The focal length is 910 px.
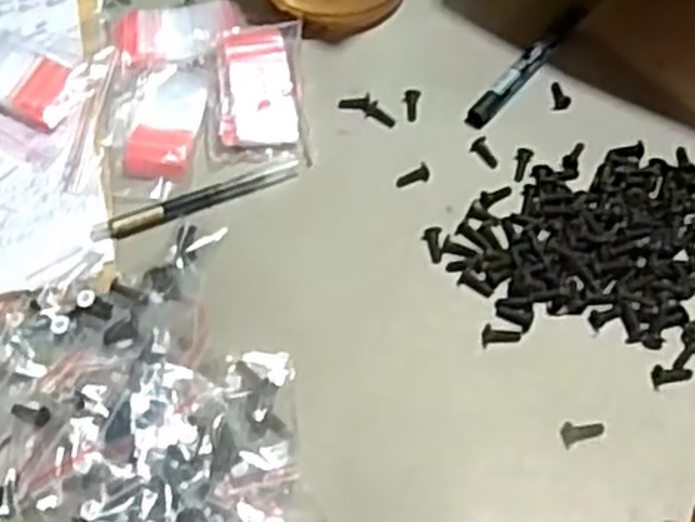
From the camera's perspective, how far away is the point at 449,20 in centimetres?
67.5

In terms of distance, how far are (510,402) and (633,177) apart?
6.96 inches

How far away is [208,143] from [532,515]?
30.6 cm

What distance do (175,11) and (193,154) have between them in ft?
0.400

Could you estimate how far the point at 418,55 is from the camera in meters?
0.651

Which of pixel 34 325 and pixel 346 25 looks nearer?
pixel 34 325

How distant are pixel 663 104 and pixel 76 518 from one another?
465mm

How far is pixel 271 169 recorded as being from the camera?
0.602 m

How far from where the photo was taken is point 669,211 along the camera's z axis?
585 mm

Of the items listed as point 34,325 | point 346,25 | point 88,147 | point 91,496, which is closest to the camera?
point 91,496

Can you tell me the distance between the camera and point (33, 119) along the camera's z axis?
60.3 centimetres

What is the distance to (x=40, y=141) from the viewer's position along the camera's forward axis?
0.600 m

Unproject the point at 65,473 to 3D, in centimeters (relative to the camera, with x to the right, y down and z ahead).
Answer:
(-15.0, 11.3, 48.5)

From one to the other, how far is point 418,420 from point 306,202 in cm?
15.9

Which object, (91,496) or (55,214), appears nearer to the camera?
(91,496)

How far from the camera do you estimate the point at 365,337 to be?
54.9cm

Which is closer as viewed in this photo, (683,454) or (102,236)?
(683,454)

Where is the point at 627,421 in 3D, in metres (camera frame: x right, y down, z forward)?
(0.155, 0.088, 0.522)

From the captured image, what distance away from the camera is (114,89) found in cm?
61.6

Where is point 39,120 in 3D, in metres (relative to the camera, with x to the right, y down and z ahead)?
(-0.210, -0.095, 0.603)

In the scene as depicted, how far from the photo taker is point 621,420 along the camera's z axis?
1.714 feet

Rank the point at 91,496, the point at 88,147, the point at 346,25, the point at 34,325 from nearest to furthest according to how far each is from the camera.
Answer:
1. the point at 91,496
2. the point at 34,325
3. the point at 88,147
4. the point at 346,25

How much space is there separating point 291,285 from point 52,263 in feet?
0.480
